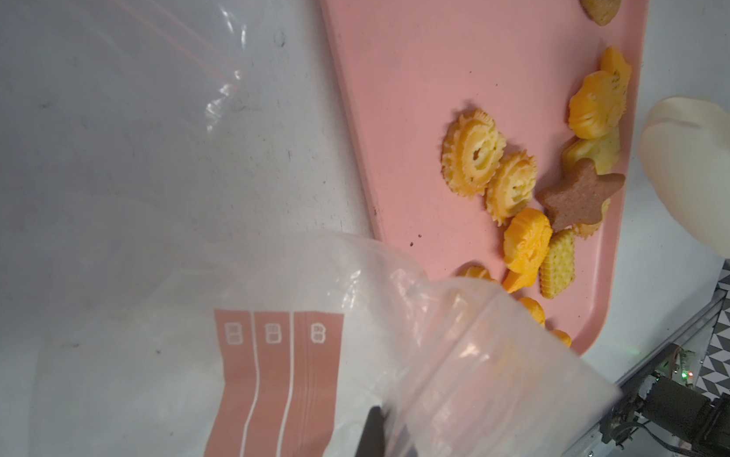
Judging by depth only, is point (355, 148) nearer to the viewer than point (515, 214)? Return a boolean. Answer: true
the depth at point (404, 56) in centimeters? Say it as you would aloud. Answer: fourteen centimetres
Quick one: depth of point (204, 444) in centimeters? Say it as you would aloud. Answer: thirteen centimetres
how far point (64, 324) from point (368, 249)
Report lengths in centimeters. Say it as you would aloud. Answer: twelve centimetres
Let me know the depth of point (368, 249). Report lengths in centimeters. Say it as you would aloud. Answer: fifteen centimetres
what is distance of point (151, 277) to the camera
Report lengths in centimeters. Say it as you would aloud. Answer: eleven centimetres
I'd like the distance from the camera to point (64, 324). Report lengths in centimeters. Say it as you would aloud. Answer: ten centimetres
